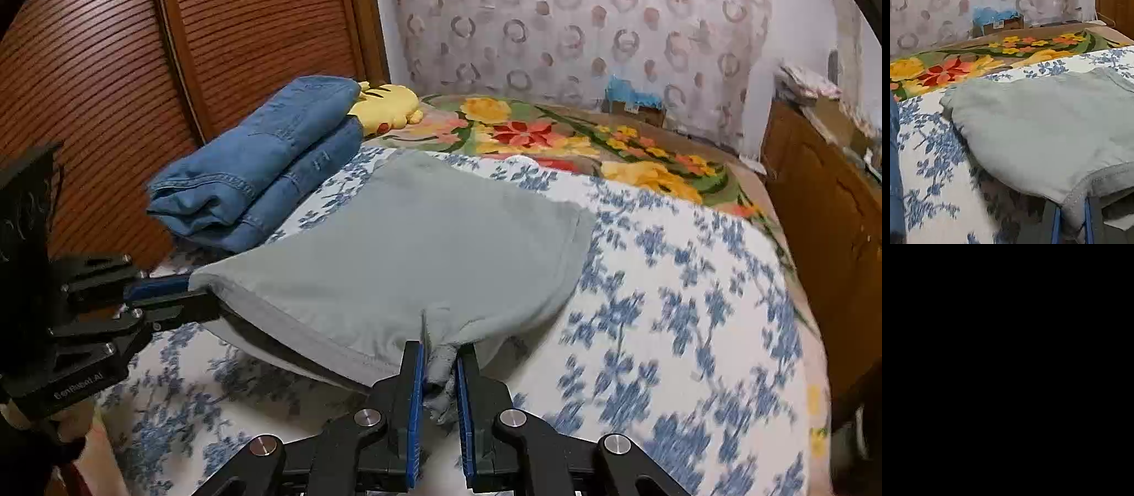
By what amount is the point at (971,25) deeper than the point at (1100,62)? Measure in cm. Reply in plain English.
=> Subtracting the depth of the point at (1100,62) from that of the point at (971,25) gives 151.0 centimeters.
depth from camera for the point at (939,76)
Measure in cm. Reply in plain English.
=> From the lens, the point at (939,76) is about 106.3 centimeters away.
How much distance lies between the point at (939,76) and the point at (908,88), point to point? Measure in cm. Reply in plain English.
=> The distance from the point at (939,76) to the point at (908,88) is 13.3 centimeters.
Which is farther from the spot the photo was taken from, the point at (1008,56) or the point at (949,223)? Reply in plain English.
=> Looking at the point at (1008,56) and the point at (949,223), the one further back is the point at (1008,56).
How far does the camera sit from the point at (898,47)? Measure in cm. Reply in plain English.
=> The distance from the camera to the point at (898,47) comes out to 184.6 centimeters.
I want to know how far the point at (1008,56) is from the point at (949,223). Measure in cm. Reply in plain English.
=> The actual distance between the point at (1008,56) and the point at (949,223) is close to 99.7 centimeters.
